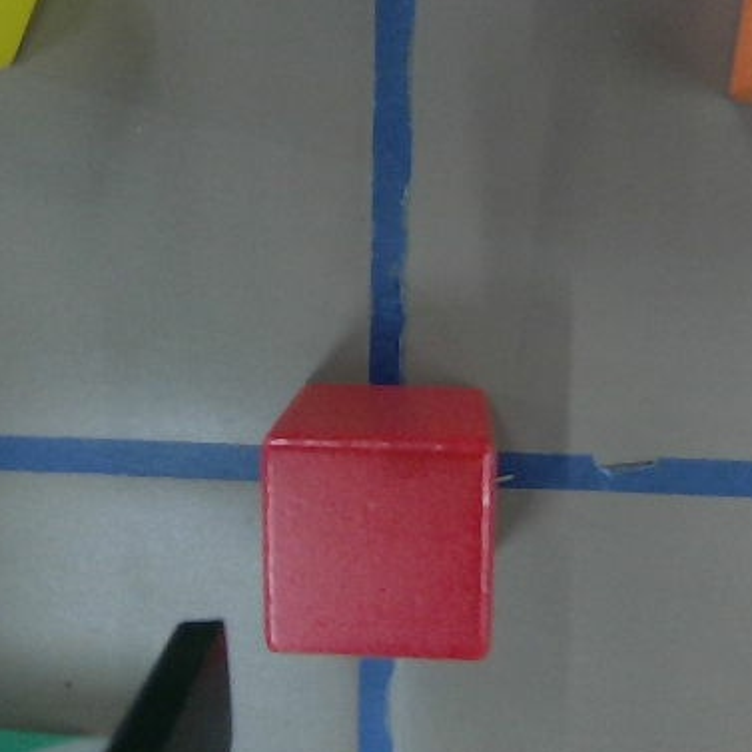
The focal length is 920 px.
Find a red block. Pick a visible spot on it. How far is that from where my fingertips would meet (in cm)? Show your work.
Where the fingertips would meet: at (505, 641), depth ≈ 16.0 cm
Red block: at (379, 475), depth ≈ 19.4 cm
Forward = object depth − fingertip depth = 19.4 − 16.0 = 3.4 cm
Right of the fingertips ≈ -2.4 cm
Down from the fingertips ≈ -2.2 cm
Distance = √(forward² + right² + down²) = √(3.4² + (-2.4)² + (-2.2)²) = 4.7 cm
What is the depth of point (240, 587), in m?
0.25
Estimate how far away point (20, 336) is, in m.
0.24
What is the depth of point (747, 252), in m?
0.23
